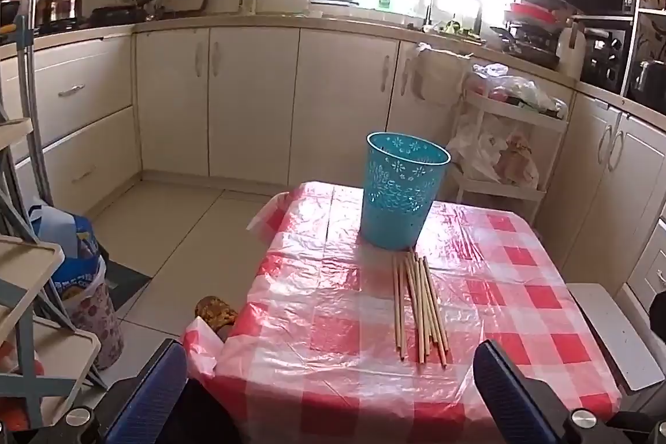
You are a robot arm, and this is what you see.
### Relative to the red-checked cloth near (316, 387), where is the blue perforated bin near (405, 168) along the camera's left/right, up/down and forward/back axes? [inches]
Right by 5 inches; up by 10 inches; forward by 6 inches.

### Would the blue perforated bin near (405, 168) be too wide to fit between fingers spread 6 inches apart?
Nope.

